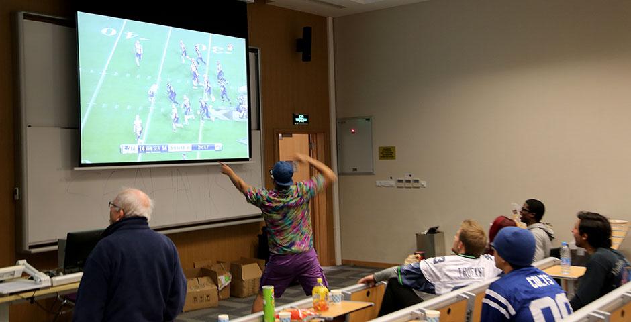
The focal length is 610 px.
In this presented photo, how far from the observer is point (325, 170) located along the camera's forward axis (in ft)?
14.7

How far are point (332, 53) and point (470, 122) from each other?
2.34 metres

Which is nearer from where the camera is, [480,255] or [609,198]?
[480,255]

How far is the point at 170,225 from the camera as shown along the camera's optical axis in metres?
6.42

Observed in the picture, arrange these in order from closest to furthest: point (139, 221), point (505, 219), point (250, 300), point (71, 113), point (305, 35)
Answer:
point (139, 221) → point (505, 219) → point (71, 113) → point (250, 300) → point (305, 35)

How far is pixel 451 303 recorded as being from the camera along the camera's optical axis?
3.29 m

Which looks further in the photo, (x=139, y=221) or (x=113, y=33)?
(x=113, y=33)

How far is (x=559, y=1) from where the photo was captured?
707 centimetres

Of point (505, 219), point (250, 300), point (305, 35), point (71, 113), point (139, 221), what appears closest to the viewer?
point (139, 221)

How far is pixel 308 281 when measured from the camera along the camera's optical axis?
4.45m

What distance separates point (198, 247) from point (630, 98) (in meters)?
5.09

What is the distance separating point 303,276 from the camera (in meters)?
4.46

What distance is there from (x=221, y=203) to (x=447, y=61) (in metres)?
3.46

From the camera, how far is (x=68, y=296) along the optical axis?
4.96 m

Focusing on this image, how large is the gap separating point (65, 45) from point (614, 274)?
489 centimetres

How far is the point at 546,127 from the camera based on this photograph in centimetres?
724

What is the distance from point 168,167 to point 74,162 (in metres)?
1.04

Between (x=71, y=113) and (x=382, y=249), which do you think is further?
(x=382, y=249)

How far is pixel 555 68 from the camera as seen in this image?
23.4ft

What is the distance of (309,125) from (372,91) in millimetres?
1026

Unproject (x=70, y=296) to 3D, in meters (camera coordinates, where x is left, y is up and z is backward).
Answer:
(1.99, -1.10, -4.94)

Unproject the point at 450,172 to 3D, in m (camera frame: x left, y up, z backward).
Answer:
(-1.77, -0.15, -7.96)

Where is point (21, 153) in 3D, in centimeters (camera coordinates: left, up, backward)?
(258, 7, -534)
